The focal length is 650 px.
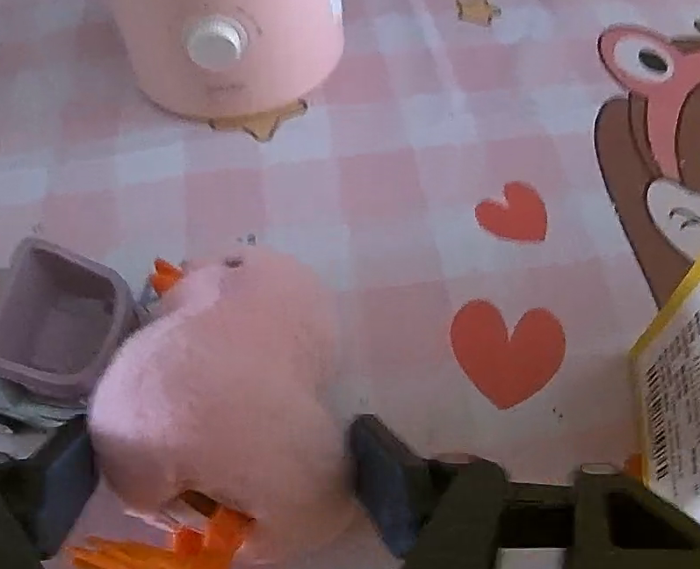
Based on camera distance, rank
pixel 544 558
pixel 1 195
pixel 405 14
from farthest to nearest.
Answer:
pixel 405 14
pixel 1 195
pixel 544 558

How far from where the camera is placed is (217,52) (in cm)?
19.6

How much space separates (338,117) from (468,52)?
65 millimetres

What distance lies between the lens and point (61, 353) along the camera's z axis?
0.144 m

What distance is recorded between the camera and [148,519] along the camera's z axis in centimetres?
11.5

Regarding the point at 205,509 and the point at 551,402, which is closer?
the point at 205,509

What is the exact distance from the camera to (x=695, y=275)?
0.143 meters

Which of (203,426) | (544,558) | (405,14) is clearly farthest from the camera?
(405,14)

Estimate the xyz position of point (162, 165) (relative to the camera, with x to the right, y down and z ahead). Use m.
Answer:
(-0.065, -0.042, 0.221)

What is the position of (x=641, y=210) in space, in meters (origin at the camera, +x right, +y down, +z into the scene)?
(0.102, -0.024, 0.210)

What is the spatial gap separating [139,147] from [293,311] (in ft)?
0.407

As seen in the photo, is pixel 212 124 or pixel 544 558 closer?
pixel 544 558

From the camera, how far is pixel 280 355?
0.124 m

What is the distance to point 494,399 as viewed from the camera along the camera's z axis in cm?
17.7

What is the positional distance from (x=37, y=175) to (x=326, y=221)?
0.359ft

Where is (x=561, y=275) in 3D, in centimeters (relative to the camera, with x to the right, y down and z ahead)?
(6.6, -0.3, 19.7)

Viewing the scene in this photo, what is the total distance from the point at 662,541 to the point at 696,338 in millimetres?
80

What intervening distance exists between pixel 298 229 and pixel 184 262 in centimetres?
3.7

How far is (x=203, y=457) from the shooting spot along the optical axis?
0.110 m

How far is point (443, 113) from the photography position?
0.760 feet

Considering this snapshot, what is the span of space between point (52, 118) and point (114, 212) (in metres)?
0.062

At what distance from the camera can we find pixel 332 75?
24.3cm

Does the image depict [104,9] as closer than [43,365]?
No
